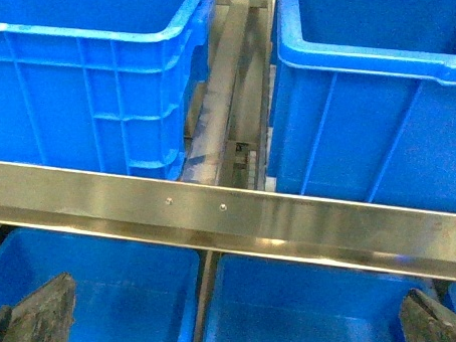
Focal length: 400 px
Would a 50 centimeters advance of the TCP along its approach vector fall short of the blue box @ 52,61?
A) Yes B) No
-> B)
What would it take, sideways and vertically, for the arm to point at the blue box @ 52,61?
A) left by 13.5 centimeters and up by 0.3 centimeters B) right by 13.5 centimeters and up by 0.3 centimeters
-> A)
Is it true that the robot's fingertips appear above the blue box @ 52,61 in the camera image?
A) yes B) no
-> B)
